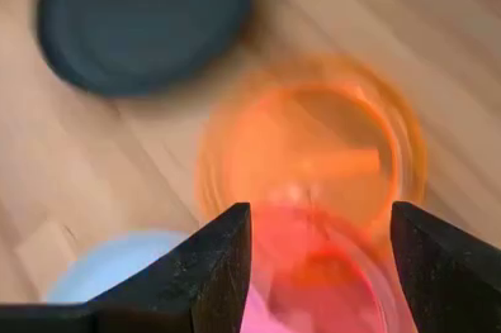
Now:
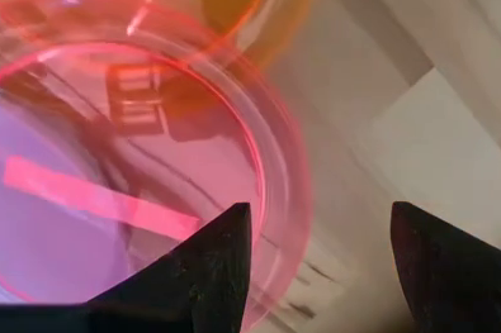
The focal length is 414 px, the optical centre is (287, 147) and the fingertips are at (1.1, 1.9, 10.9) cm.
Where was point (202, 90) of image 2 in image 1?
[347, 265]
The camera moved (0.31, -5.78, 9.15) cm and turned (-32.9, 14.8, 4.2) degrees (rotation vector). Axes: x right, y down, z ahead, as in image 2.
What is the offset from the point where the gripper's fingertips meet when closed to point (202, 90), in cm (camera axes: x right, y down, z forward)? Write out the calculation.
Same point in image 1: (347, 265)
Lens distortion: small
With the camera's turn undone = (347, 265) rotated by (32.9, -14.8, -4.2) degrees = (236, 19)
Disparity in y = 19 - 90 = -71 px
Pixels from centre = 19 - 147 = -128 px
Depth = (focal length * move down - pixels from centre * move ahead) / disparity = (414 * (-5.78) - (-128) * 9.15) / (-71) = (-2392.92 - (-1171.2)) / (-71) = -1221.72 / (-71) = 17.2 cm
Right of the camera = (x - centre x) * depth / focal length = (202 - 287) * 17.2 / 414 = -3.5 cm
Down from the camera = (y - centre y) * depth / focal length = (90 - 147) * 17.2 / 414 = -2.4 cm
From the fingertips = (right, down, depth) - fingertips = (-3.5, -2.4, 17.2) - (1.1, 1.9, 10.9) = (-4.6, -4.3, 6.3) cm
Is that point where the fingertips would close? no
